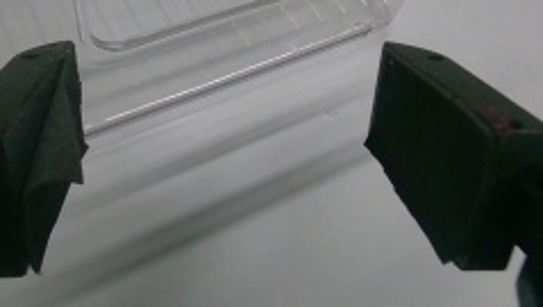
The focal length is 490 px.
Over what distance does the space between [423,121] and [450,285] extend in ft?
0.247

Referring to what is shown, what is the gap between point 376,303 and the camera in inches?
5.68

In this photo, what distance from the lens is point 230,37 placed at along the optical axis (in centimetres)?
17.3

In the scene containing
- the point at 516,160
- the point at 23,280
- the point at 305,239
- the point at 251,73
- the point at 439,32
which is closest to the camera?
the point at 516,160

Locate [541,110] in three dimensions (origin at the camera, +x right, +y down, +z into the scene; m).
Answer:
(0.096, -0.016, 0.189)

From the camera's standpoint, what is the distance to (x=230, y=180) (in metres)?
0.150

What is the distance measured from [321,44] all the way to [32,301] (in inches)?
4.93

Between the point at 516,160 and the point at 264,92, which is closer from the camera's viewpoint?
the point at 516,160

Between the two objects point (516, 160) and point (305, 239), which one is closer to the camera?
point (516, 160)

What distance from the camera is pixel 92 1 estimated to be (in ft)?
0.553

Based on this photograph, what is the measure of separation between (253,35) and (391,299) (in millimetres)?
96

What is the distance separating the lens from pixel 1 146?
68 mm

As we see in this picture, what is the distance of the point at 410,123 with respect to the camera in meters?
0.099

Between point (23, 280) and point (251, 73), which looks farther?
point (251, 73)

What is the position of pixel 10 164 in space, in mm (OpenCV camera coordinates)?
(-40, 2, 71)

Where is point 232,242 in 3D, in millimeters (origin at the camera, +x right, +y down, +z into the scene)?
(-11, 25, 142)

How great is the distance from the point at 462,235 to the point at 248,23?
116mm

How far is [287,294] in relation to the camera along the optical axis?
0.458ft

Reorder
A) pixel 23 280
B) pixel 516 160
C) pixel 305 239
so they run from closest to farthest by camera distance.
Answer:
pixel 516 160
pixel 23 280
pixel 305 239

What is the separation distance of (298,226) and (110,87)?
0.073 meters

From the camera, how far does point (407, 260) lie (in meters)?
0.152

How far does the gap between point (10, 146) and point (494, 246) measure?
79 millimetres

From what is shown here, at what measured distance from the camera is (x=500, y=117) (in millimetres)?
82
